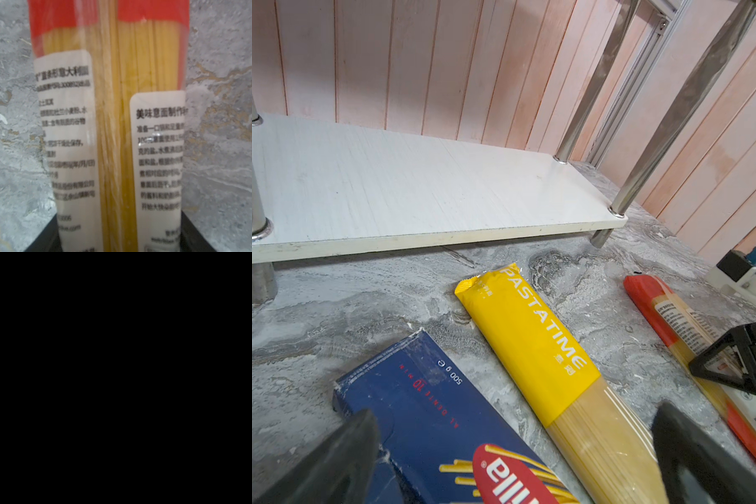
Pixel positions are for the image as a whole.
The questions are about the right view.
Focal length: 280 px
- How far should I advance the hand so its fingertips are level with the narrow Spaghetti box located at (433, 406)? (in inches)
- 2.6 in
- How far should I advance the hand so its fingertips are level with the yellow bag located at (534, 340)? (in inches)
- 5.8 in
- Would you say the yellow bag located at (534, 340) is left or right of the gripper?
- right
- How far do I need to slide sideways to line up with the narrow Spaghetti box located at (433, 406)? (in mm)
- 52 mm to the left
